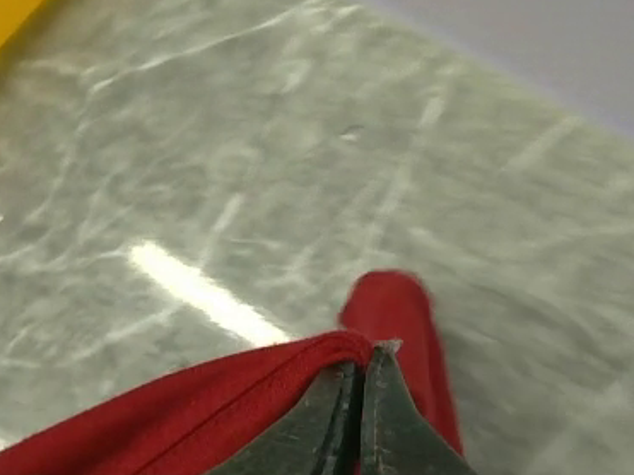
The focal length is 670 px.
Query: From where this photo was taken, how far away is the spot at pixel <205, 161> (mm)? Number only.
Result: 478
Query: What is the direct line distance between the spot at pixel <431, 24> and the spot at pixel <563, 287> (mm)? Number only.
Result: 207
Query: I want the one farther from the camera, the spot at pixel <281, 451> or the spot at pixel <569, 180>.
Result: spot at pixel <569, 180>
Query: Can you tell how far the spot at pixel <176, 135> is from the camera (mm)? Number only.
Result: 489
